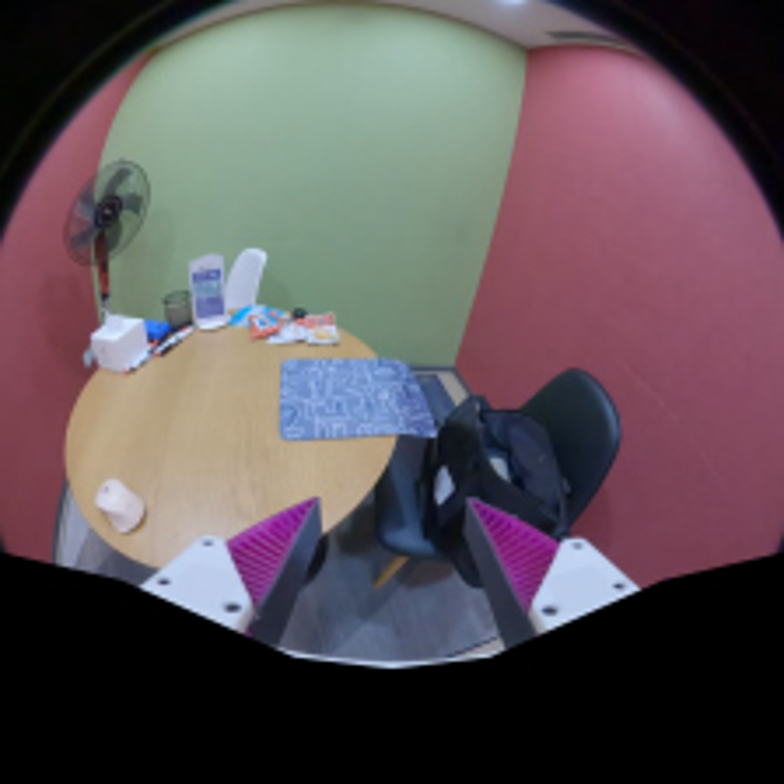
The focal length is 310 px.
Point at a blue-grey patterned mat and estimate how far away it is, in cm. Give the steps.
Location: (358, 400)
Endpoints: (280, 401), (423, 395)
Span in pixels = √((423 - 280)² + (401 - 395)²) = 143 px
Real span ≈ 29.7 cm
Depth = focal length · real span / span in pixels = 310 · 29.7 / 143 = 64.4 cm
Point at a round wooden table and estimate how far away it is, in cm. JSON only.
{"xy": [194, 439], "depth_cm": 44.2}
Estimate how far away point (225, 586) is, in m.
0.069
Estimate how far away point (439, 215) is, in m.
1.453
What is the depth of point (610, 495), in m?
0.940
